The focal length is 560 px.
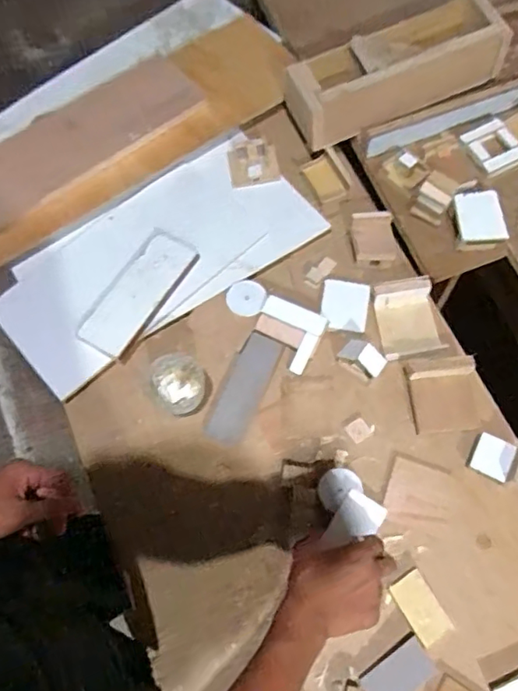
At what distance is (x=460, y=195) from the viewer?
0.788 metres

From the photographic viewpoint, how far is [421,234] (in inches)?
31.81

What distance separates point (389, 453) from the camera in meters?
0.703

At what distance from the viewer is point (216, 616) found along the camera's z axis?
643 millimetres

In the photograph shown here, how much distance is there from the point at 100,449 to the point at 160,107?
1.731ft

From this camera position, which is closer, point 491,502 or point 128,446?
point 491,502

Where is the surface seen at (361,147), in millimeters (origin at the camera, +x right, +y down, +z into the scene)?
(157, -302, 858)

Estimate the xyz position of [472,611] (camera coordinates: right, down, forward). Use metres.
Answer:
(0.249, 0.311, 0.621)

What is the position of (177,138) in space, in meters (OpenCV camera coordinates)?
(-0.125, -0.324, 0.903)

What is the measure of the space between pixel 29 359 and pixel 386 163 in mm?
578

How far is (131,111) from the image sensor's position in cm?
88.5

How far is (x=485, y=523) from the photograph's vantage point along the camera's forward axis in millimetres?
655

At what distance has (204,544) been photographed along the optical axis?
0.680 metres

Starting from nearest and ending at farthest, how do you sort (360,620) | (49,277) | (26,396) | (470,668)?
(360,620), (470,668), (49,277), (26,396)

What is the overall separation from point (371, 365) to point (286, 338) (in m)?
0.124

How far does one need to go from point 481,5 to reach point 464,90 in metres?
0.112

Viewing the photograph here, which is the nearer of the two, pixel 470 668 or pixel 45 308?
pixel 470 668

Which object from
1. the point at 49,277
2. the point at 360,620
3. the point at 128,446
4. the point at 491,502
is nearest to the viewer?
the point at 360,620

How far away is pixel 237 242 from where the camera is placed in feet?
2.696

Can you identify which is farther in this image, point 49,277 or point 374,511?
point 49,277

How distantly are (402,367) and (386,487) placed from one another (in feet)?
0.545

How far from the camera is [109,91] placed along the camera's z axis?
88.0 cm

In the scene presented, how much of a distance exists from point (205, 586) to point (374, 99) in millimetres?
708
